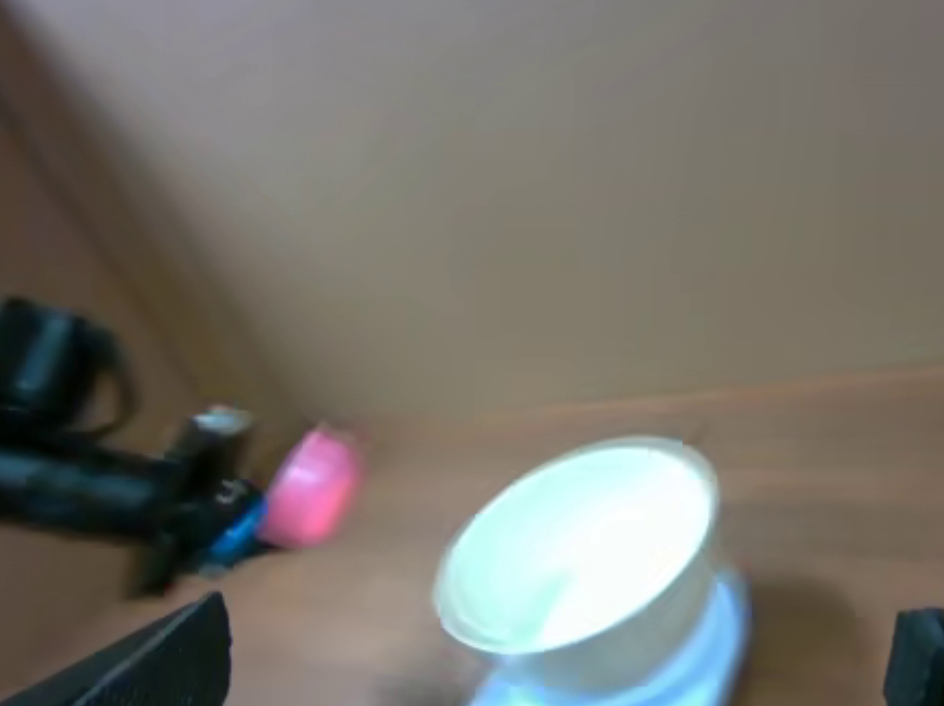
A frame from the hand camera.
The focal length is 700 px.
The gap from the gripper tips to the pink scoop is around 37.7cm.
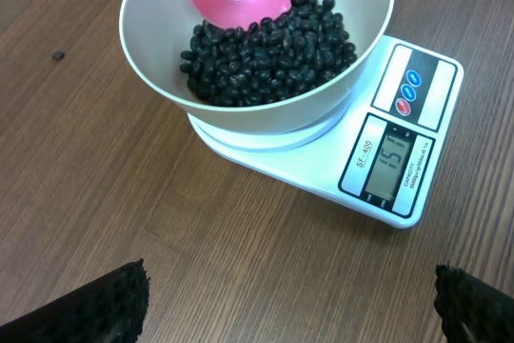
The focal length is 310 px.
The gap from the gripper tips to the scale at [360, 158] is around 15.0cm.
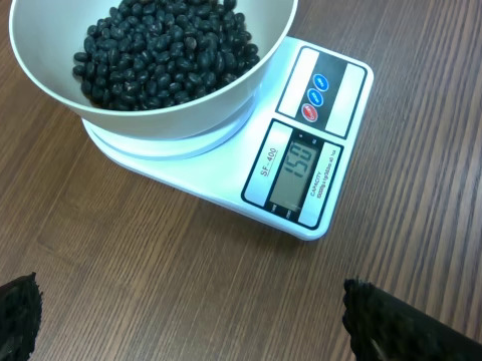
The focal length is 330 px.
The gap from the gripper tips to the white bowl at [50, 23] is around 20.9cm.
